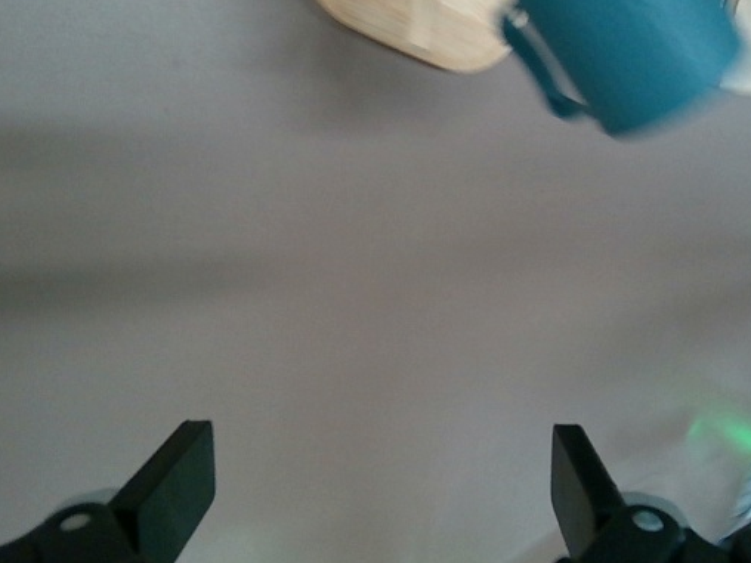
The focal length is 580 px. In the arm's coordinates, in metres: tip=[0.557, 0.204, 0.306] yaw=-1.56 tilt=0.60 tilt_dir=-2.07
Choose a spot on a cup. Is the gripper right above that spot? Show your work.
Cup: at (618, 15)
Spot straight below the gripper: (187, 178)
Gap right in the picture ≈ 0.144 m
Gap up in the picture ≈ 0.108 m
Picture right, in the arm's axes = (cos(yaw), sin(yaw)) = (cos(-1.56), sin(-1.56)) = (0.011, -1.000)
Picture up, in the arm's axes = (-sin(yaw), cos(yaw)) = (1.000, 0.011)
Move = gap right × picture right + gap up × picture up = 0.144 × (0.011, -1.000) + 0.108 × (1.000, 0.011) = (0.110, -0.143) m
Target = tip + move = (0.557, 0.204) + (0.110, -0.143) = (0.667, 0.061) m
Length of the move = √(0.110² + (-0.143)²) = 0.180 m
Lined up (within 0.02 m)? 0.180 ≥ 0.02, so no
